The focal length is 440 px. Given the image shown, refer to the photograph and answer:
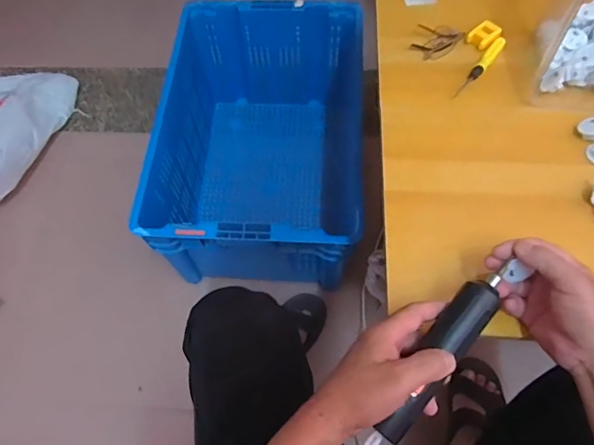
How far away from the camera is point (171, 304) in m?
1.239

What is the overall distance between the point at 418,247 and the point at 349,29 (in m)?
0.688

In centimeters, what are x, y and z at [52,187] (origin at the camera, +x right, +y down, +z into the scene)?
(-64.4, -9.3, 113.7)

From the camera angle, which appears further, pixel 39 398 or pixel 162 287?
pixel 162 287

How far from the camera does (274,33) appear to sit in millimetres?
1027

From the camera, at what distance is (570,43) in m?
0.597

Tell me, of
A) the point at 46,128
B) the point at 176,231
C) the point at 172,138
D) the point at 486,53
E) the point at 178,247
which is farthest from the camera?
the point at 46,128

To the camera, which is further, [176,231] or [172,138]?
[172,138]

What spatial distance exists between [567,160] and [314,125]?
73.4 centimetres

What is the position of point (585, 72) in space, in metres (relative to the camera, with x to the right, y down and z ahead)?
(0.360, -0.188, 0.569)

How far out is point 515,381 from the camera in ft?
2.868

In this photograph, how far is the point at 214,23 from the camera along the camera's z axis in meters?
1.009

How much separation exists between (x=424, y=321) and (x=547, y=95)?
0.368 m

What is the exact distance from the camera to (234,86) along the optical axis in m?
1.178

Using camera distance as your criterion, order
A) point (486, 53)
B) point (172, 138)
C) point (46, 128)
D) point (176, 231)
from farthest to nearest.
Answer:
1. point (46, 128)
2. point (172, 138)
3. point (176, 231)
4. point (486, 53)

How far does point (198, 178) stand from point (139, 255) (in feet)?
0.986

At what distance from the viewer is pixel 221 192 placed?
1139 mm

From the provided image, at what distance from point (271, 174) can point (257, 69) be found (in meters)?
0.268

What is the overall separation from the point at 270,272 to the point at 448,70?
534mm

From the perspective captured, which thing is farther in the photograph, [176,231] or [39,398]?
[39,398]

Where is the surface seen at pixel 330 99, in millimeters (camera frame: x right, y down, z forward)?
(85, -327, 1182)

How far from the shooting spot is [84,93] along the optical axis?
4.182ft

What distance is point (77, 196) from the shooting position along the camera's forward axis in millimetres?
1159
